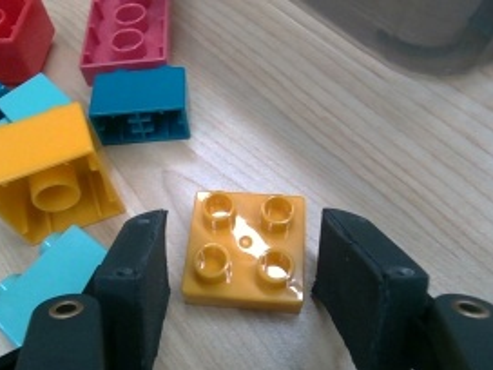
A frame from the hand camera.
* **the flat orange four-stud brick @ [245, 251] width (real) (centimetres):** 3.0
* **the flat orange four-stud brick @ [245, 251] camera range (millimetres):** 104
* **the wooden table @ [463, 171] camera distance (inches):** 4.8
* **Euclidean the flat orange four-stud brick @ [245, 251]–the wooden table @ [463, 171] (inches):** 3.0
